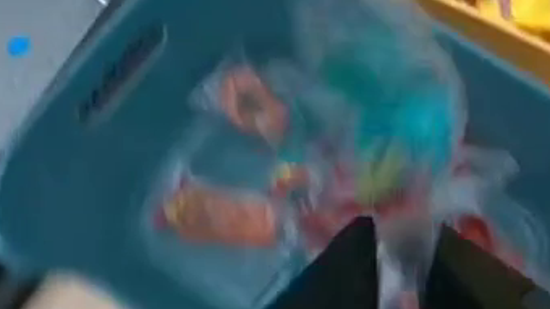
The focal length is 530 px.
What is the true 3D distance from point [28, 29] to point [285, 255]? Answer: 127.0 cm
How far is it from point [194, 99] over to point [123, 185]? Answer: 4.7 cm
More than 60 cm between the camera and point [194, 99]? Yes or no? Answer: No
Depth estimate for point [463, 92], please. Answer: 19.3 cm
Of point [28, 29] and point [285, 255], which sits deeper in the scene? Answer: Point [28, 29]
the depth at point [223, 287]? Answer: 23.3 cm
